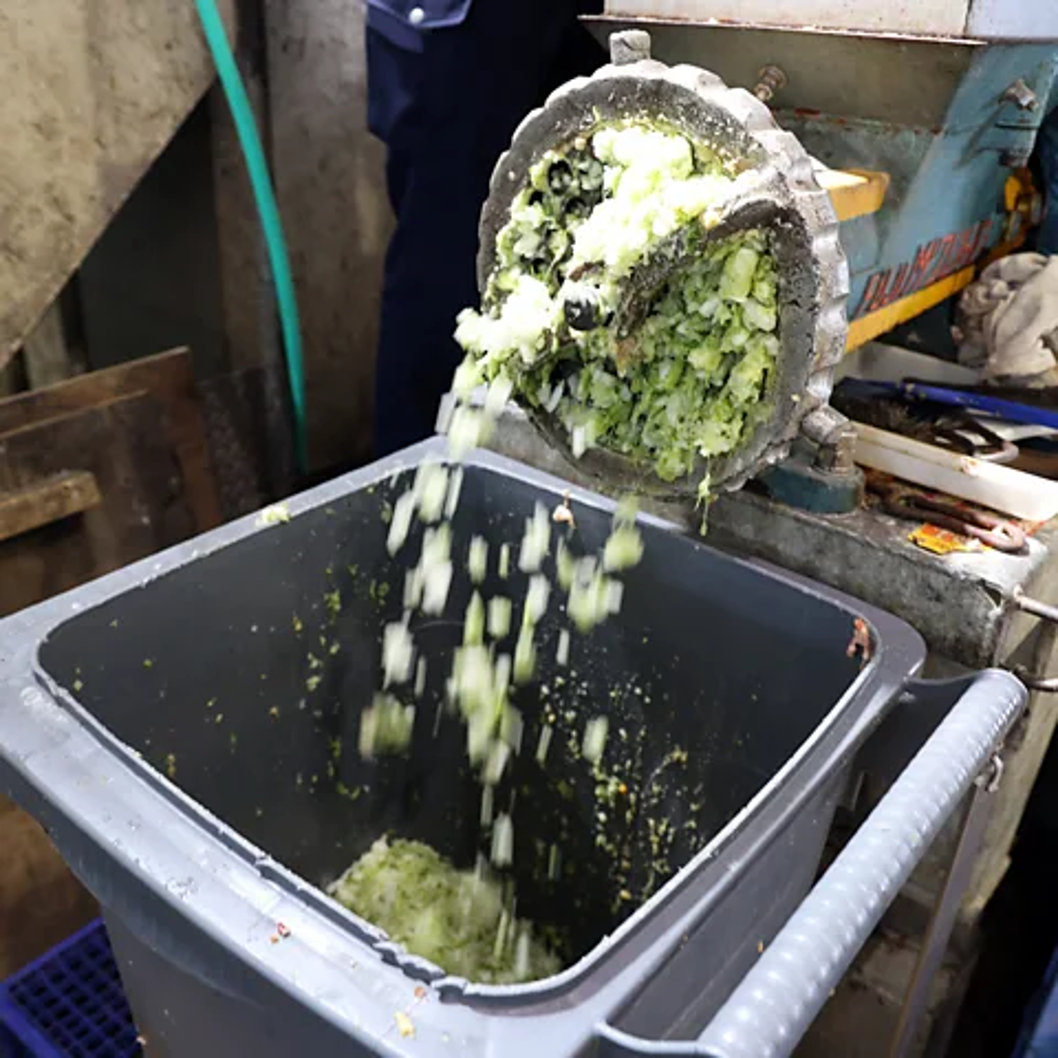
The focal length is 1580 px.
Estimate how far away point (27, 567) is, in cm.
134.5
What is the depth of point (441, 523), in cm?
113.1
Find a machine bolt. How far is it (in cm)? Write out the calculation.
Position in the image: (832, 439)
Endpoints: (818, 408), (845, 472)
Size in pixels = sqrt((845 - 818)^2 + (472 - 408)^2) = 69 px
Real size: about 4.0 cm
Depth = focal length * real size / size in pixels = 1580 * 4.0 / 69 = 91.6 cm
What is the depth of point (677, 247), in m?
0.853
